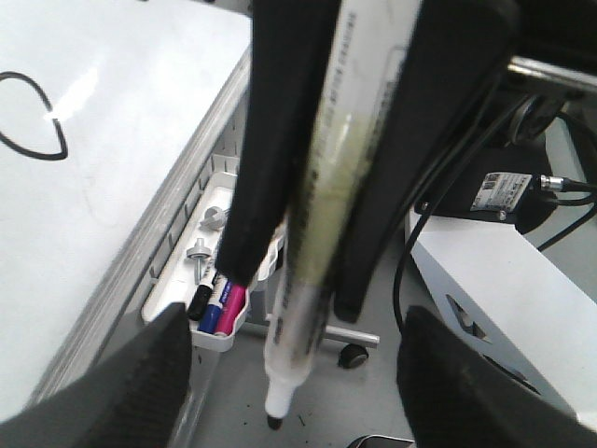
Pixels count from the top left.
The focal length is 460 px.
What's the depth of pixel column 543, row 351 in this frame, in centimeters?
43 centimeters
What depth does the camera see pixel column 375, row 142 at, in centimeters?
9 centimeters
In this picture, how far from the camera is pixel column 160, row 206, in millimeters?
309 millimeters
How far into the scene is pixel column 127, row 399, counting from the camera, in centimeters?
8 centimeters
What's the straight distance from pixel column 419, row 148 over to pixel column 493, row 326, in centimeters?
39 centimeters
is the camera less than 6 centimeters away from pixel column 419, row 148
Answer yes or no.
no
